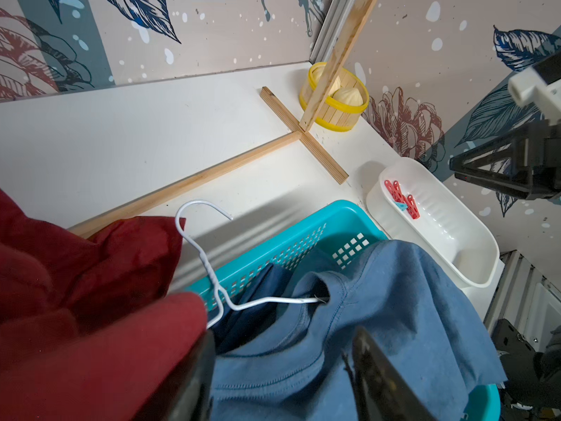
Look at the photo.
camera depth of the spot at 153,15: 42.7 centimetres.
depth of the spot at 560,226: 50.2 centimetres.
distance camera to the spot at 442,367: 22.6 centimetres.
viewer distance to the spot at 308,296: 24.6 centimetres.
